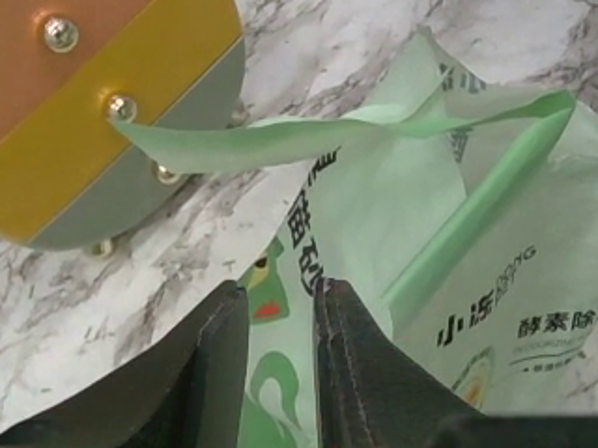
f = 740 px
(1) Seen by the camera, which item is not farther right, the cylinder at (28, 55) or the green strip?
Solution: the cylinder
(2) Sweeping your eyes left to right across the picture, which one do you see second, the green strip or the cylinder at (28, 55)?
Solution: the green strip
(3) Suppose the gripper picks items starting from the bottom of the frame and working up. Which of the cylinder at (28, 55) or the green strip does it pick second?
Solution: the cylinder
(4) Sorting by position in the frame with the highest in the image listed first, which of the green strip or the cylinder at (28, 55) comes first?
Solution: the cylinder
